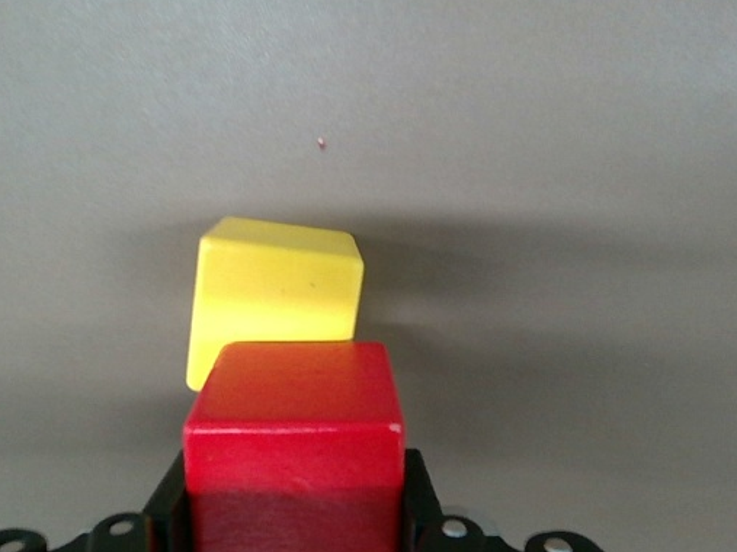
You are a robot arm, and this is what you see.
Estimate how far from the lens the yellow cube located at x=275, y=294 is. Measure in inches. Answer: 6.7 inches.
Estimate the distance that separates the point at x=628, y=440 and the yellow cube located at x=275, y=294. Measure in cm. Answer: 17.0 centimeters.
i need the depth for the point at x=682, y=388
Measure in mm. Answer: 240 millimeters.
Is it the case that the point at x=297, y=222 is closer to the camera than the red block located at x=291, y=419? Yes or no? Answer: No.
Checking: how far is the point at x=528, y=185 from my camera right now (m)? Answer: 0.212 meters.
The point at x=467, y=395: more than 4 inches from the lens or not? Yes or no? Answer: Yes.
